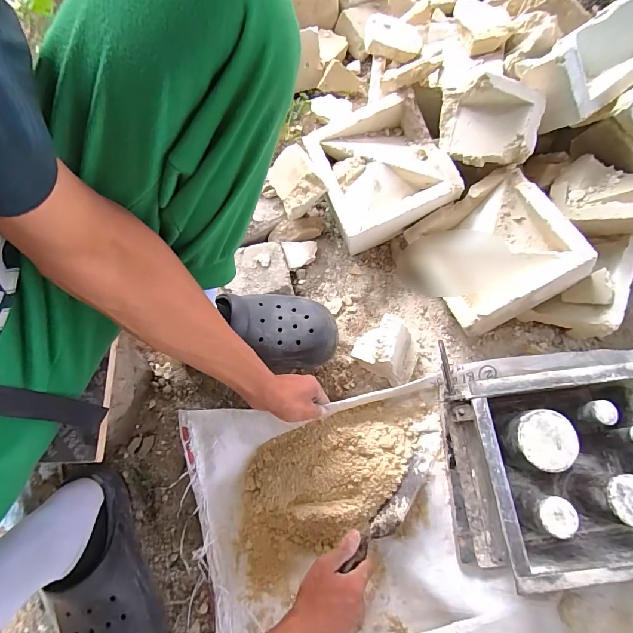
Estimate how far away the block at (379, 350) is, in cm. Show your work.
Opposite edges: (356, 338), (411, 376)
True size ≈ 10.4 cm
Size in pixels = sqrt((411 - 356)^2 + (376 - 338)^2) = 67 px
Focal length ≈ 370 px
Depth = focal length * true size / size in pixels = 370 * 10.4 / 67 = 57.4 cm
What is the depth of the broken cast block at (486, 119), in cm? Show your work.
Opposite edges: (440, 112), (544, 112)
True size ≈ 15.8 cm
Size in pixels = 544 - 440 = 104 px
Depth = focal length * true size / size in pixels = 370 * 15.8 / 104 = 56.2 cm
